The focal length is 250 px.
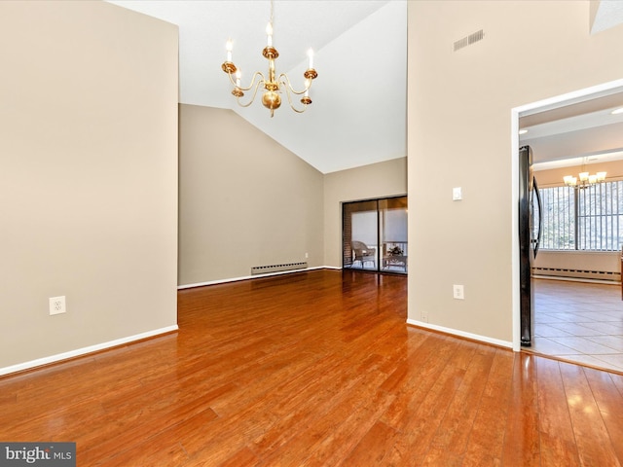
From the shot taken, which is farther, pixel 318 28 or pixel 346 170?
pixel 346 170

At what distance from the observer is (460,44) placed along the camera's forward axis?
7.74 ft

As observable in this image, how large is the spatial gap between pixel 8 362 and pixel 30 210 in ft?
3.62

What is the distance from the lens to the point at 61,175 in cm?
203

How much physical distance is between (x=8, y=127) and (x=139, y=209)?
97 cm

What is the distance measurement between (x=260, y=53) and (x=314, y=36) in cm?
78

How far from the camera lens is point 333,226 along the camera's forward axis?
6828 mm

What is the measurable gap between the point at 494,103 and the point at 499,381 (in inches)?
86.4

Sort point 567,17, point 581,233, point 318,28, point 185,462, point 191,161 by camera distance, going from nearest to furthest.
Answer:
1. point 185,462
2. point 567,17
3. point 318,28
4. point 191,161
5. point 581,233

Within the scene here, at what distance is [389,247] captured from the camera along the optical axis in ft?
19.7

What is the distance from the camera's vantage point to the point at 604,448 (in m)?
1.15

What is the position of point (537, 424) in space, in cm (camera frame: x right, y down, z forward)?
(116, 98, 129)

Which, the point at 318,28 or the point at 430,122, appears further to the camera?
the point at 318,28

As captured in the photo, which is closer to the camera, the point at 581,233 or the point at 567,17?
the point at 567,17

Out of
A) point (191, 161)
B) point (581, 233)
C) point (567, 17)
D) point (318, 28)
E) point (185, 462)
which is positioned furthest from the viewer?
point (581, 233)

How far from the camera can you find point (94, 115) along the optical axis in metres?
2.18

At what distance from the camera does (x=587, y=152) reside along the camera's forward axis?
133 inches

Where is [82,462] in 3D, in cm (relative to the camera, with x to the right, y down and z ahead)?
(-99, 99, 109)

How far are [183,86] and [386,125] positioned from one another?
346 cm

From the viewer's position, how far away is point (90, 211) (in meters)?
2.15

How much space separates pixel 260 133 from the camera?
5.61 m

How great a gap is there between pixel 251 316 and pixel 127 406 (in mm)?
1590

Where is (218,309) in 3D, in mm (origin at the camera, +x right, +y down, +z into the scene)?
(-1209, 993, 3287)
